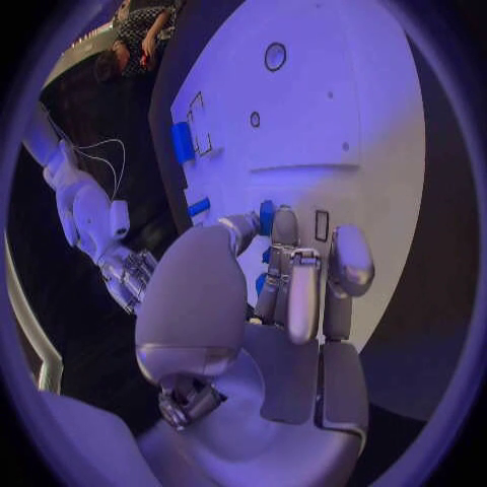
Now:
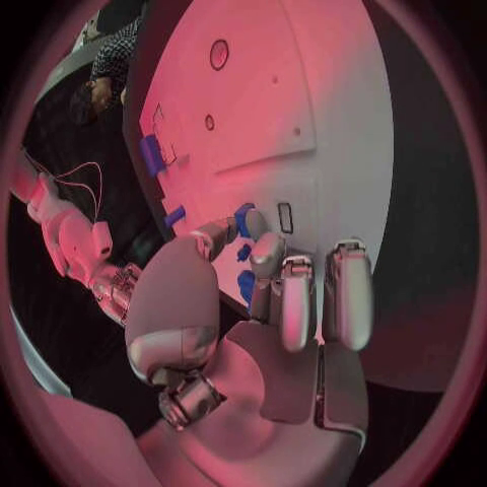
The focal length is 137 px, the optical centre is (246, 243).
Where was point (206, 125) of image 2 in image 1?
[251, 121]
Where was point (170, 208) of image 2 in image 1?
[194, 199]
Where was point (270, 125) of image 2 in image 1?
[319, 135]
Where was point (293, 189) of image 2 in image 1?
[333, 199]
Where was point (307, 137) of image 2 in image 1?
[354, 154]
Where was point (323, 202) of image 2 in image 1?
[358, 217]
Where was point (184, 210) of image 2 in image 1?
[209, 202]
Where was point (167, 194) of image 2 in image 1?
[192, 184]
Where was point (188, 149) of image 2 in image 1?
[224, 142]
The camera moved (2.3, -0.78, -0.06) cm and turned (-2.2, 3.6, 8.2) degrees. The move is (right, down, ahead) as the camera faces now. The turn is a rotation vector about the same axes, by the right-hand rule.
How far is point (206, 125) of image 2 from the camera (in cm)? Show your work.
Match in image 1: (251, 121)
Lens distortion: too large to triangulate
Depth ≈ 11.6 cm
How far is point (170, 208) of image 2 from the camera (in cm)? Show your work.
Match in image 1: (194, 199)
Lens distortion: too large to triangulate
Depth ≈ 28.7 cm
